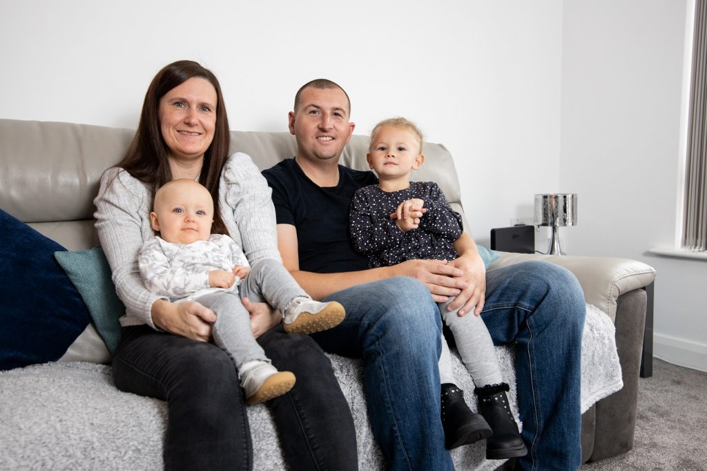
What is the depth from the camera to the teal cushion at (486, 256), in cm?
186.6
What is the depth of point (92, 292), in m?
1.312
